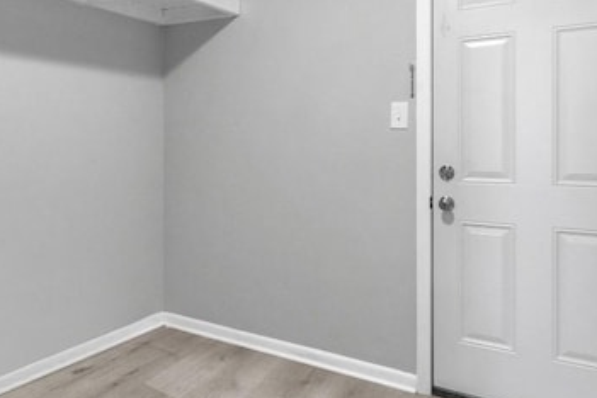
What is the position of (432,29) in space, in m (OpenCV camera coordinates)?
(0.60, -0.77, 2.27)

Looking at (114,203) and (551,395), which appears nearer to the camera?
(551,395)

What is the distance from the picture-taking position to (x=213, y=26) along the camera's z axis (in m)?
2.84

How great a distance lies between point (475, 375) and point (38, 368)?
2016mm

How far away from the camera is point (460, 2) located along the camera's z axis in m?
2.21

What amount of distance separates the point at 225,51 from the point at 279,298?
4.61ft

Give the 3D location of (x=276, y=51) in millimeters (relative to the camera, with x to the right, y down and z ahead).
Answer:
(-124, -794, 2667)

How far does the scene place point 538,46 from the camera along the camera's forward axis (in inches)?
81.8

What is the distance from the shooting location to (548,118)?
82.4 inches

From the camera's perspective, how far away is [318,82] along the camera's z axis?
2.57 metres

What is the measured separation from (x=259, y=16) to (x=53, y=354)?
2037 mm

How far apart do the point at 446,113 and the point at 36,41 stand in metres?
1.93

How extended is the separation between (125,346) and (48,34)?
171 cm

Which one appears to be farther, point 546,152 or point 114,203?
point 114,203

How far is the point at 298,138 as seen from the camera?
2656 mm

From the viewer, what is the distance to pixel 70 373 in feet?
8.22

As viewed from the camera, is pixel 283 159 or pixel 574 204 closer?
pixel 574 204

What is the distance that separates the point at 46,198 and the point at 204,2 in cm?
125

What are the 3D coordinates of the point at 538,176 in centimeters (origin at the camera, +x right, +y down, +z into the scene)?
(96, -10, 214)

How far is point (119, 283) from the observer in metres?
2.87

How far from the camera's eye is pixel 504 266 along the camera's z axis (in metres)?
2.25
